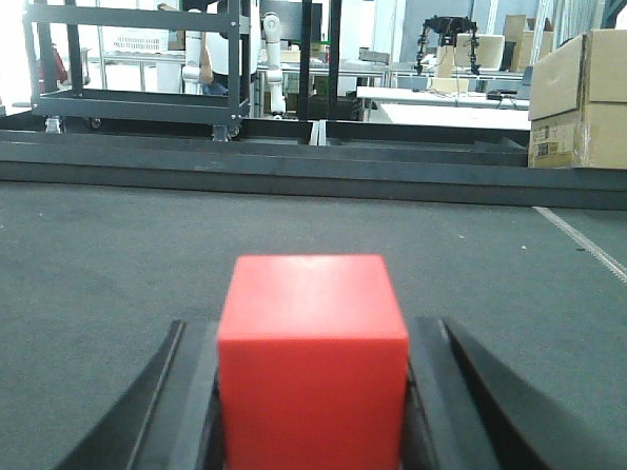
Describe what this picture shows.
A red block sits between dark gripper fingers over a dark grey surface, with metal frames, robot arms, white tables and cardboard boxes in the background.
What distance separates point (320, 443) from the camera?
From the look of it, point (320, 443) is 3.8 inches from the camera.
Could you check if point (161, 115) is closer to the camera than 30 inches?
No.
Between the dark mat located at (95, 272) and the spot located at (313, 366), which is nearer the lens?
Of the spot located at (313, 366) and the dark mat located at (95, 272), the shallower in depth is the spot located at (313, 366).
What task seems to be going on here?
Gripping or handling a red block
